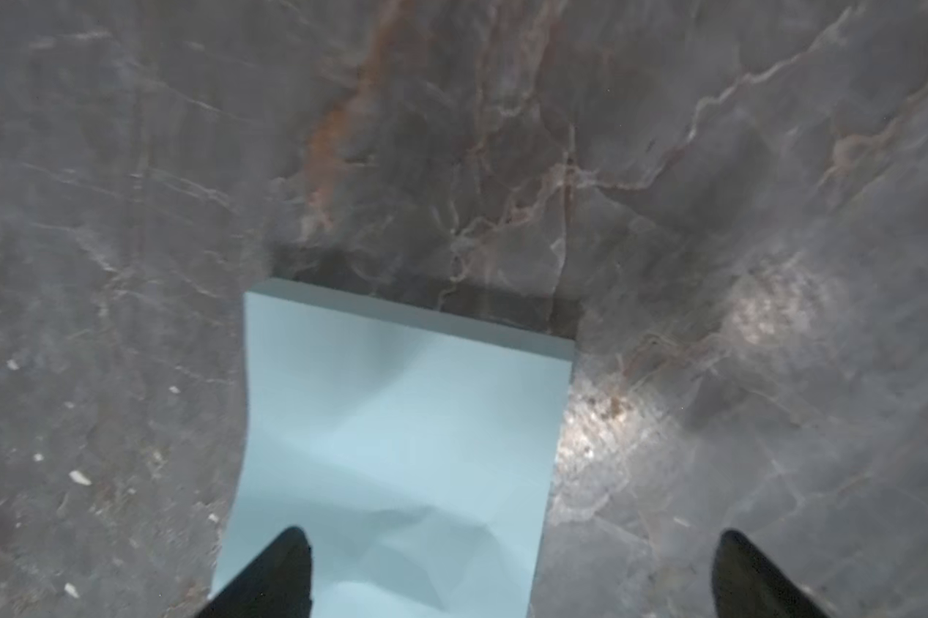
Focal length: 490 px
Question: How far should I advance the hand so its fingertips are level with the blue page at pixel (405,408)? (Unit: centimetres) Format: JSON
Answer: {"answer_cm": 3.5}

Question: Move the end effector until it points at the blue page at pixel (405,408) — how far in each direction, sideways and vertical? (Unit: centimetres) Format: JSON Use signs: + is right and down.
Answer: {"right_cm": -3.0, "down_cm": -0.3}

